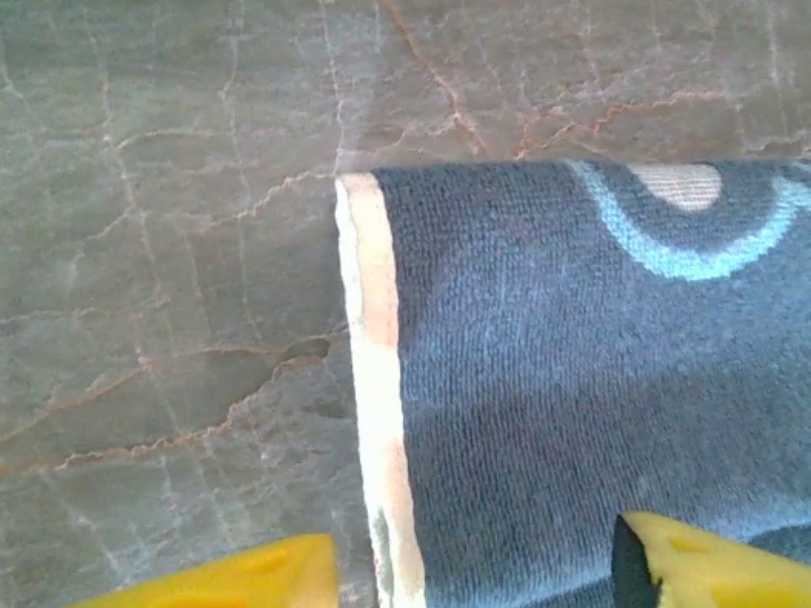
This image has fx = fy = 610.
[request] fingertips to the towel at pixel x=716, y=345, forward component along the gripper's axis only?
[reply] 6.0 cm.
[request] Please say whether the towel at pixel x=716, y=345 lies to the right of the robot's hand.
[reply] Yes.
